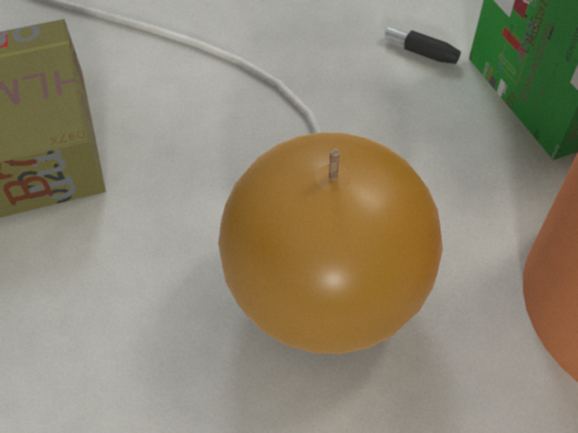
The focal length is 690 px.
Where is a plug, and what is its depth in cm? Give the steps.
Position in the image: (424, 45)
Opposite edges: (385, 31), (459, 57)
Span in pixels = √((459 - 385)² + (57 - 31)²) = 78 px
Actual span ≈ 3.5 cm
Distance = focal length × actual span / span in pixels = 690 × 3.5 / 78 = 31.0 cm
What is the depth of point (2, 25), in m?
0.324
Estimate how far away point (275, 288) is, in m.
0.185
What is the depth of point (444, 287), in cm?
23.7
